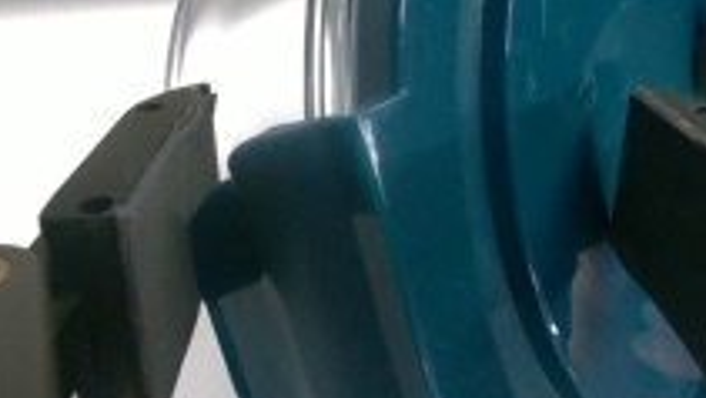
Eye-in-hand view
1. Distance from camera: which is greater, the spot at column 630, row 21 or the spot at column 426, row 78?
the spot at column 630, row 21
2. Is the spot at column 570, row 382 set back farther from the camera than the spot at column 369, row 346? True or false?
true
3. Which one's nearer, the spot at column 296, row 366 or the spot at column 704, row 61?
the spot at column 296, row 366
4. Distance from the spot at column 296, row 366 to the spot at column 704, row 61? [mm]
127 millimeters
